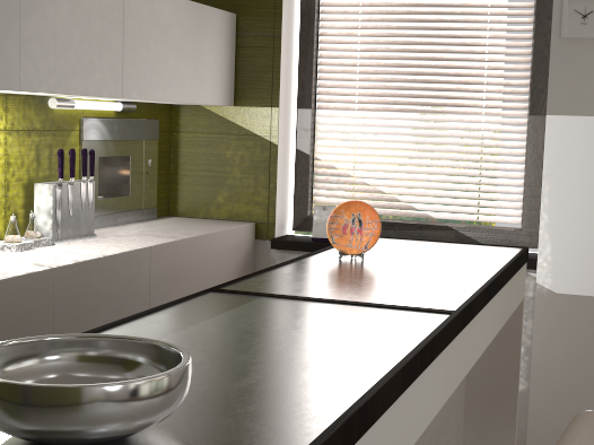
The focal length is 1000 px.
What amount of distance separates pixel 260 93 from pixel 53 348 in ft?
10.9

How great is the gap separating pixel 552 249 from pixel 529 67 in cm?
87

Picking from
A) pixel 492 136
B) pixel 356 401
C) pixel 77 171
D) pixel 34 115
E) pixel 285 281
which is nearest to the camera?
pixel 356 401

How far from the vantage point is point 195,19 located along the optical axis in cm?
433

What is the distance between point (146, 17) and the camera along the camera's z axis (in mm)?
3917

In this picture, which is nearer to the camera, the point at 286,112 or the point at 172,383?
the point at 172,383

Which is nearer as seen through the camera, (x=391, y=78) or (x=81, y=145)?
(x=81, y=145)

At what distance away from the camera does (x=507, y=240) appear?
180 inches

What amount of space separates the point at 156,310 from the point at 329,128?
2.68 meters

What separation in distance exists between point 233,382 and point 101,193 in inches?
108

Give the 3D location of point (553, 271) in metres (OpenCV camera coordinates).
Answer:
(1.10, 0.21, 4.25)

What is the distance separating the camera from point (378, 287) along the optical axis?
2741 millimetres

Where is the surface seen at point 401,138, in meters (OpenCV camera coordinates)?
(0.50, -0.40, 4.75)

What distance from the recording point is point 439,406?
2.24 metres

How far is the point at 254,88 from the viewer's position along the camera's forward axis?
4.75 metres

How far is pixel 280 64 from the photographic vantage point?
4.70m

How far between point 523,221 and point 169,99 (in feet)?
5.51

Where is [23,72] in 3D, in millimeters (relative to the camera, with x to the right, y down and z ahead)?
(-857, -469, 3192)

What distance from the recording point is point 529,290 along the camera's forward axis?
440 cm

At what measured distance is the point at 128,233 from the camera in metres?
4.18

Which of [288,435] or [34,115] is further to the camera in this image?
[34,115]

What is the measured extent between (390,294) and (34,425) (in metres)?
1.48

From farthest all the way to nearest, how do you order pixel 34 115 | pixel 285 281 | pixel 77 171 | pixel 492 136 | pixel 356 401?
pixel 492 136
pixel 77 171
pixel 34 115
pixel 285 281
pixel 356 401
